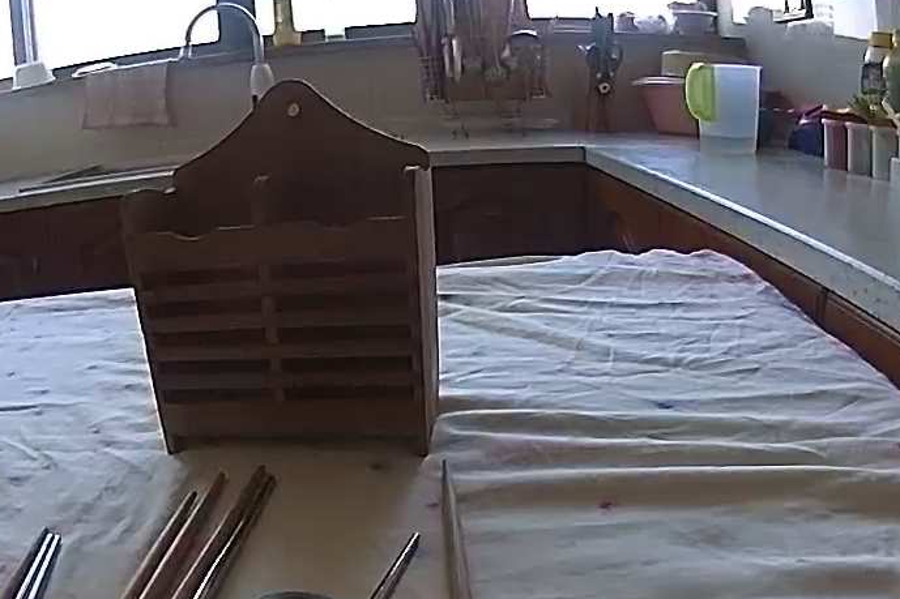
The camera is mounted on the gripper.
in this photo, which way does the floral cloth at (668, 453) have to slide to end up at the slatted wooden utensil holder at (282, 260): right or left?
=> left
To drag the slatted wooden utensil holder at (282, 260) across to the floral cloth at (668, 453), does it go up or down in the image?
=> down
Is the slatted wooden utensil holder at (282, 260) too wide to fit between gripper fingers opened all the way to 9.1 cm? Reply YES or NO.
=> YES
